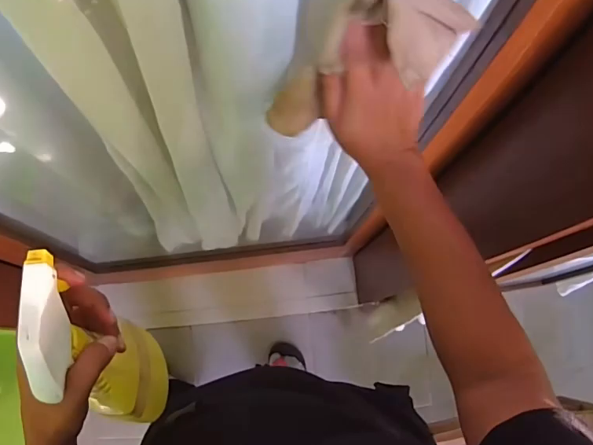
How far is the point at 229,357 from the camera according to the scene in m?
1.27

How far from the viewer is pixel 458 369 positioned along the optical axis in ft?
1.20

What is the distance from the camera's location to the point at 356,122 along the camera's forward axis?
1.286 feet

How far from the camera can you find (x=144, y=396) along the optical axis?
39.6 centimetres

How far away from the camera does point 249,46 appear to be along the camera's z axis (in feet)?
1.24

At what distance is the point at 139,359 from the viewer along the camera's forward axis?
39.9 centimetres

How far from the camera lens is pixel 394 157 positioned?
1.323 ft

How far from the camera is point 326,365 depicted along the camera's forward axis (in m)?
1.28

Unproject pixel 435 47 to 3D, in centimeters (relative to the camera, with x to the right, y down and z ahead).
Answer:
(10.1, -12.4, 32.1)

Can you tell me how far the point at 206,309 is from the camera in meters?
1.29
